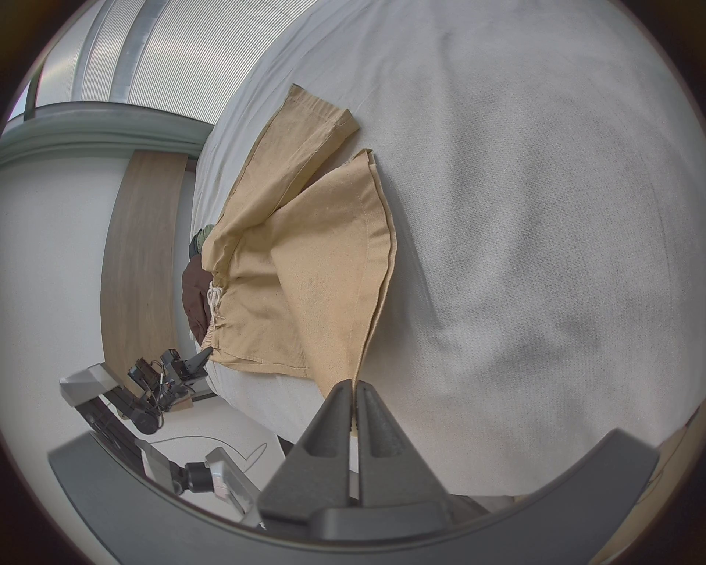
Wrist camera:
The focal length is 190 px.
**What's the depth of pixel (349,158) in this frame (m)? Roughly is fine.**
about 0.18 metres

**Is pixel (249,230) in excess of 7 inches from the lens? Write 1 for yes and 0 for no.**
1

